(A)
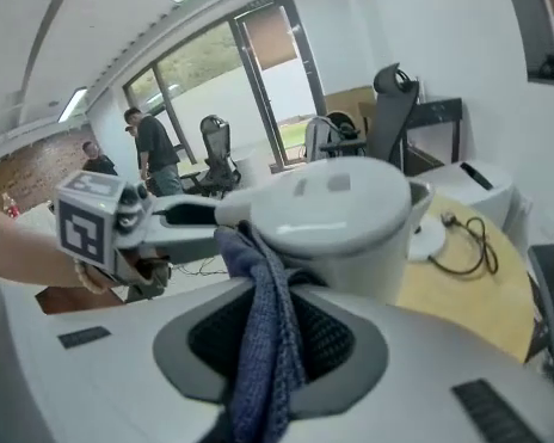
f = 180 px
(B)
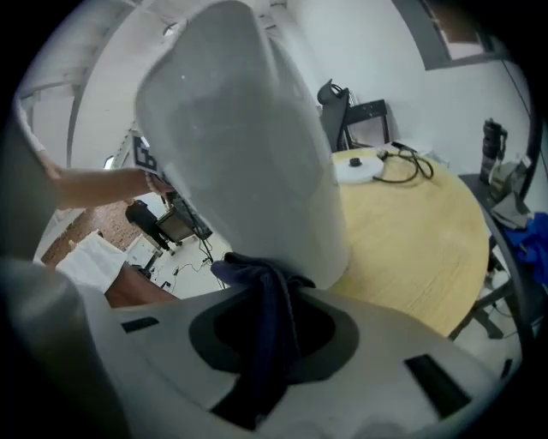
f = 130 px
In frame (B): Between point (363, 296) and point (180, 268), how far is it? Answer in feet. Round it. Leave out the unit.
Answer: 8
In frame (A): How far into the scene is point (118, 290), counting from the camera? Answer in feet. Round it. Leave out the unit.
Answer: 5
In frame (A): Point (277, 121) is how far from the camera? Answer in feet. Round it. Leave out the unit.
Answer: 8
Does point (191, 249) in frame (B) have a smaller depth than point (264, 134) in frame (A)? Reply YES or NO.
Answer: YES
